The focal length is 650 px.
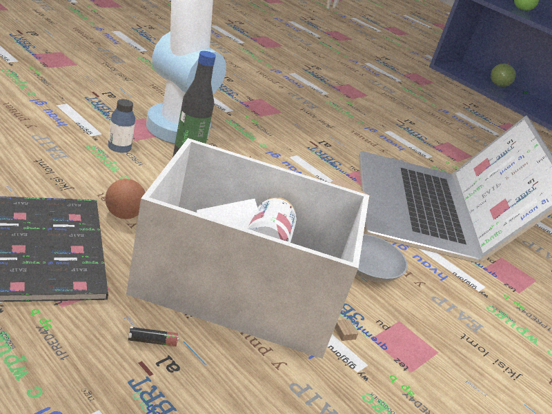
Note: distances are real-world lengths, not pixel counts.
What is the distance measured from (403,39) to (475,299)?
5.038 ft

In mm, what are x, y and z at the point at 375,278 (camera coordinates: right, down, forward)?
(167, 119, 1078)

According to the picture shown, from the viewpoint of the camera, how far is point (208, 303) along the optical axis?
0.919 m

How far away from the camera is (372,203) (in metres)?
1.319

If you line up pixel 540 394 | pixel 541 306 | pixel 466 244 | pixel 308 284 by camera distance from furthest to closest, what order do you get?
pixel 466 244 > pixel 541 306 > pixel 540 394 > pixel 308 284

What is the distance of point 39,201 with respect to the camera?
3.465 ft

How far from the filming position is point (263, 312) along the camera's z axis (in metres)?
0.908

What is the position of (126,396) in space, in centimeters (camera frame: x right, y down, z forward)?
(-18.4, 23.3, 79.4)

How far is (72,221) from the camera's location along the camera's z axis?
1032 mm

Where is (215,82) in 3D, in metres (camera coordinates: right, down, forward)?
(-0.124, -0.256, 1.324)

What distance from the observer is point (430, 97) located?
6.482 feet

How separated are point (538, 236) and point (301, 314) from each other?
73.8cm

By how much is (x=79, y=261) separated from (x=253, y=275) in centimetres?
27.2

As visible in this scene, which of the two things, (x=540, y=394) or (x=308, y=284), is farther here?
(x=540, y=394)

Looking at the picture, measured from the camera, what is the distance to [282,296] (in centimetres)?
88.7

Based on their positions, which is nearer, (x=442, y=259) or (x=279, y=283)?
(x=279, y=283)

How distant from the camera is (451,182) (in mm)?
1488

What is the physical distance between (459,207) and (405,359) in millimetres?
523

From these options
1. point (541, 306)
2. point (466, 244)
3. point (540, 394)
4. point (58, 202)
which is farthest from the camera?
point (466, 244)

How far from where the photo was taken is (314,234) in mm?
1055

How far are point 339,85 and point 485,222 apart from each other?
28.82 inches

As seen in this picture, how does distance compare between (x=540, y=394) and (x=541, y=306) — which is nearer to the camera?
(x=540, y=394)

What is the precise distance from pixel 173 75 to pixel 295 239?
17.82 inches
